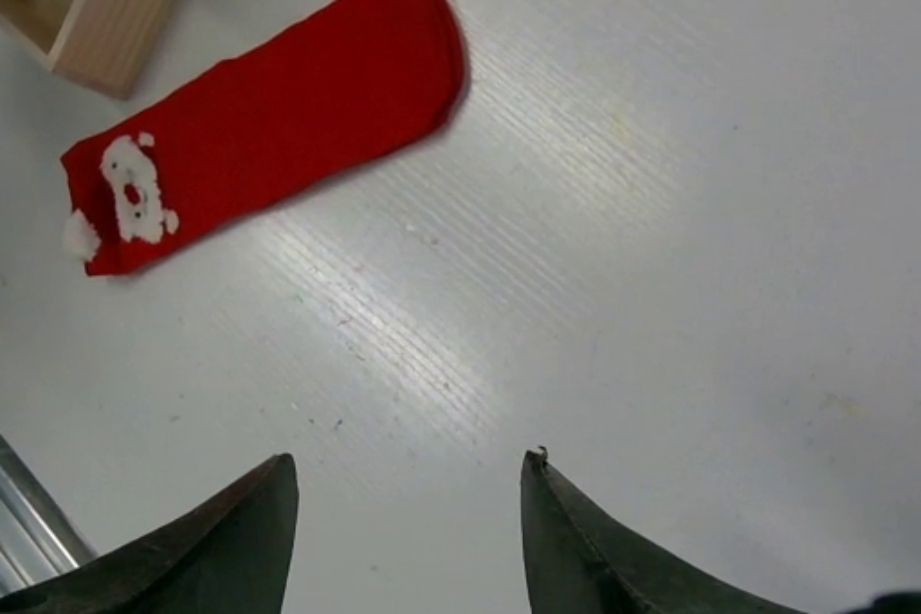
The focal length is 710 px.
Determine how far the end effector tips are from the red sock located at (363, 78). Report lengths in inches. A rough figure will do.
10 in.
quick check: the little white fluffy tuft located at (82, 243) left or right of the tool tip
Left.
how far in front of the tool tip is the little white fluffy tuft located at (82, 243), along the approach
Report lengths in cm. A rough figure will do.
23 cm.
